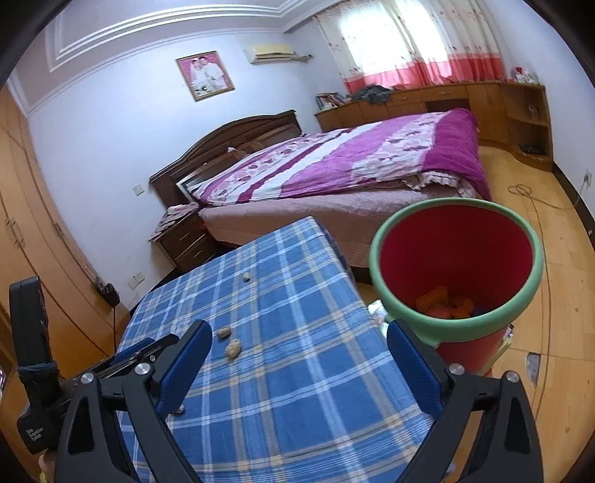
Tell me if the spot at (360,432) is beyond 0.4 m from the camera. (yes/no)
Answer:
no
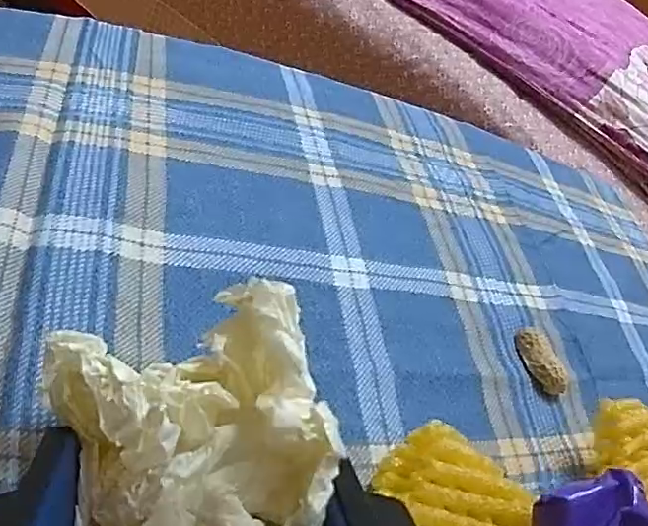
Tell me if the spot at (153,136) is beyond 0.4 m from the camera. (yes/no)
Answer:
no
